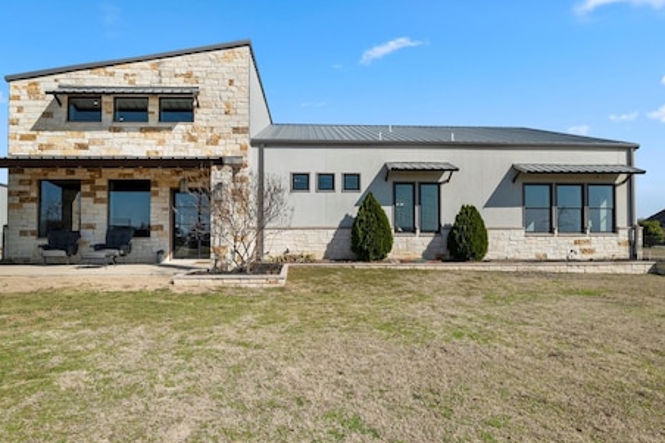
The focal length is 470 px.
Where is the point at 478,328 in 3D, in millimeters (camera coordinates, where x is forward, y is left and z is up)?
(7486, -2209, -1629)

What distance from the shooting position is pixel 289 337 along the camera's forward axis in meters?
6.63

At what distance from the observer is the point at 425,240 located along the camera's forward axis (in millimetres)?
17067

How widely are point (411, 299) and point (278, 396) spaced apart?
19.0 ft

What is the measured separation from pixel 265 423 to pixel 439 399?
1.67m

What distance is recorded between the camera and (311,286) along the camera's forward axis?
36.5 feet

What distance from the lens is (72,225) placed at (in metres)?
15.1

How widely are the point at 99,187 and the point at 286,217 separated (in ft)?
21.0

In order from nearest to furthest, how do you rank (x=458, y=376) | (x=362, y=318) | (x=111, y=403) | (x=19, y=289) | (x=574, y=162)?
1. (x=111, y=403)
2. (x=458, y=376)
3. (x=362, y=318)
4. (x=19, y=289)
5. (x=574, y=162)

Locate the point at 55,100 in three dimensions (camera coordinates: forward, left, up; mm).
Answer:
(15157, 9557, 4155)

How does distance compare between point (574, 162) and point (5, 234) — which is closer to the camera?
point (5, 234)

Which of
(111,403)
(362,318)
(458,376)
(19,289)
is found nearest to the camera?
(111,403)

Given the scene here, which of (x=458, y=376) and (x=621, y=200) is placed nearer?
(x=458, y=376)

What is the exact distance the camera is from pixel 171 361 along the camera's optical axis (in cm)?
540

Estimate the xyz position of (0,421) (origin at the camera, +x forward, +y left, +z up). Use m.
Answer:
(3.68, 2.72, -1.64)

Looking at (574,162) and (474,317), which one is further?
(574,162)

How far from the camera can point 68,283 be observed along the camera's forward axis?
10600mm

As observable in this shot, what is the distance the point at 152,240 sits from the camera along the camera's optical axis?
15.4 metres

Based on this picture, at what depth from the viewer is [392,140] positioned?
17.3 metres

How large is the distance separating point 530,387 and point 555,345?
6.47ft

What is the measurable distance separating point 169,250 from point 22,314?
8065 mm

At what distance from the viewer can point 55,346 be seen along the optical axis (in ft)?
19.0

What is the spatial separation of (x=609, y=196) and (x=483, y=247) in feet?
19.2
